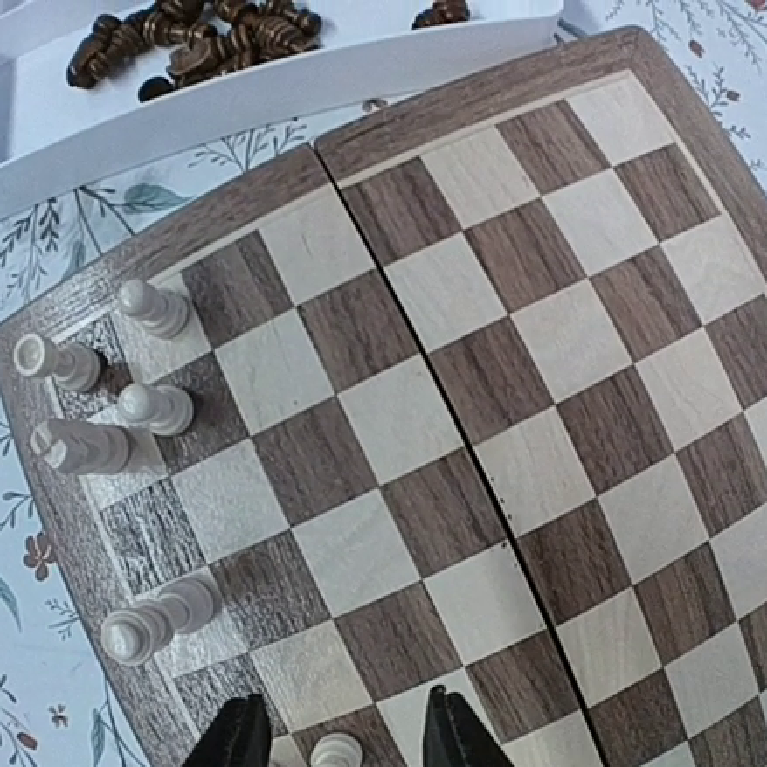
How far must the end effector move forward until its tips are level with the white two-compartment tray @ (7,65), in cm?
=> Close to 23.8 centimeters.
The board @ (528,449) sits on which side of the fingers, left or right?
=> Confirmed: right.
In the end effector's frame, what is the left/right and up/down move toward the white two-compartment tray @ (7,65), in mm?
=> The gripper should go 172 millimeters to the left and 150 millimeters up.
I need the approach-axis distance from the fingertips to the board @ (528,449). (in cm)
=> Roughly 8.7 centimeters ahead of the tips.
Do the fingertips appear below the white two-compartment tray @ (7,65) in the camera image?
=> Yes.
